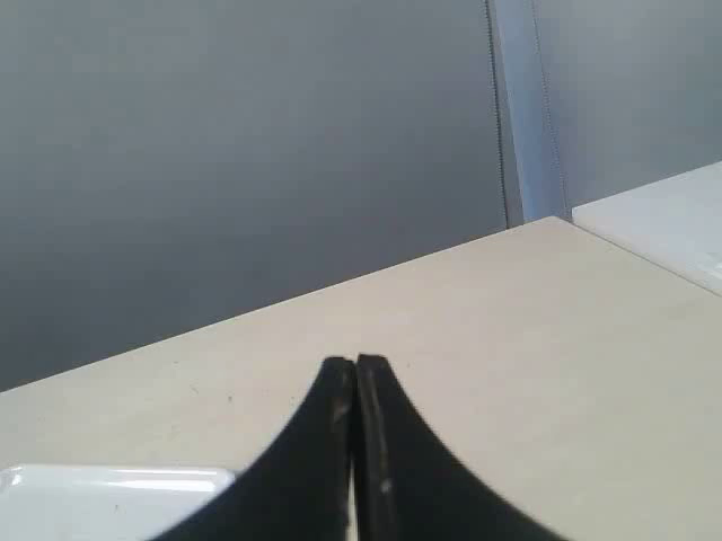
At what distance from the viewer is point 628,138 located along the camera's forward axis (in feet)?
2.745

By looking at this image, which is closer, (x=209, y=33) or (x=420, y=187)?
(x=209, y=33)

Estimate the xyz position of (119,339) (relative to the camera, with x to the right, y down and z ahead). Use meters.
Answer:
(-0.378, 0.146, 0.879)

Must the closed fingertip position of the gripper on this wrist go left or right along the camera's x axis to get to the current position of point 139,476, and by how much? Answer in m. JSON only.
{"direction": "left", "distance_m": 0.173}

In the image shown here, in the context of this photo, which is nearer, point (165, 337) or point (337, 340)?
point (337, 340)

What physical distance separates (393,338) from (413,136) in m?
0.502

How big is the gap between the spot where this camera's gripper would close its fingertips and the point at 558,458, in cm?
29.3

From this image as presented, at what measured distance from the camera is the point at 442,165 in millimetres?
974

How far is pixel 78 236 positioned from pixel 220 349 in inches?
14.52

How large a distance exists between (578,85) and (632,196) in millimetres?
244

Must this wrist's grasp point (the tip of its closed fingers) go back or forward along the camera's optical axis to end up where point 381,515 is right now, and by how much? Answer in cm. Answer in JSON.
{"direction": "back", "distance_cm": 5.6}

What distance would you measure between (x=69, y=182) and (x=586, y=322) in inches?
27.56

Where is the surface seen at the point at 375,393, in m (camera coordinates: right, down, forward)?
(0.003, 0.026, 0.097)

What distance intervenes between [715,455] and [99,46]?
807mm

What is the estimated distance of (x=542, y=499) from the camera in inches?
13.30

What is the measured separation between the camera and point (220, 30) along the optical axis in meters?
0.797

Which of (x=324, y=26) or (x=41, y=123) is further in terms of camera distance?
(x=324, y=26)

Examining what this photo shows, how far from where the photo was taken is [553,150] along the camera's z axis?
0.956 m

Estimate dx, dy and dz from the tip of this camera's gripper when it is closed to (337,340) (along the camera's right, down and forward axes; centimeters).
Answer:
(-2.1, 6.0, 42.6)

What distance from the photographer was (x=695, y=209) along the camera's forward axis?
2.087 ft

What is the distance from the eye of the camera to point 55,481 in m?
0.464

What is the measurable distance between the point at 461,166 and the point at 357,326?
1.689ft

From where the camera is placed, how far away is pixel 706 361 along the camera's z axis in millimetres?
402

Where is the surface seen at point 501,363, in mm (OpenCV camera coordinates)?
(116, 96, 458)

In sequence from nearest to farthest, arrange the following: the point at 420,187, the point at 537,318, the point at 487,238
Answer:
the point at 537,318 < the point at 487,238 < the point at 420,187

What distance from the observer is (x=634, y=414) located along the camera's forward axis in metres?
0.376

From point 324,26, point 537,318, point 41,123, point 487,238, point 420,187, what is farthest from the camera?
point 420,187
